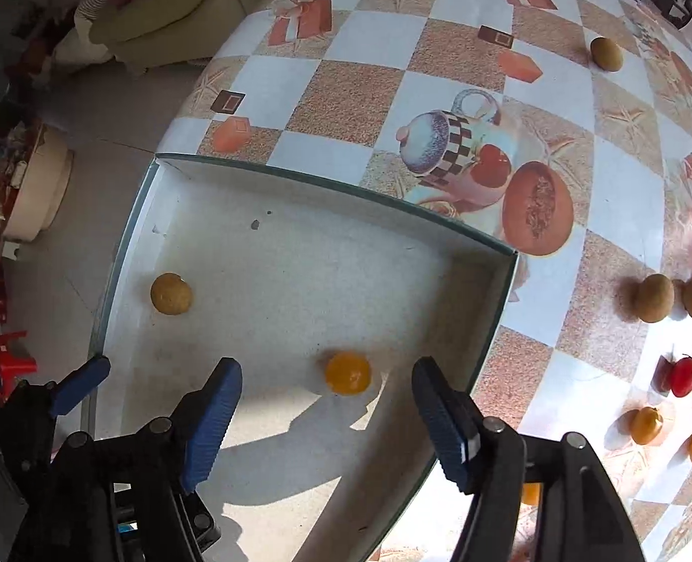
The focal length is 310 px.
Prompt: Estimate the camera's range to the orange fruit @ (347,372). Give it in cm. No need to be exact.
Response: It's roughly 13 cm from the lens.

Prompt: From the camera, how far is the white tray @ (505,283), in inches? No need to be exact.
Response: I'd say 4 in.

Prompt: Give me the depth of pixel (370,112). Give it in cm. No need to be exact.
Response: 17 cm, roughly.

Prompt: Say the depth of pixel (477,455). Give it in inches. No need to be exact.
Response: Pixel (477,455) sits about 3 in away.

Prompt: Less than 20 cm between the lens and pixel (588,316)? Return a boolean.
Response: True

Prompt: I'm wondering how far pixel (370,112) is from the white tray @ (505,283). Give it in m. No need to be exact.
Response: Estimated: 0.13 m.

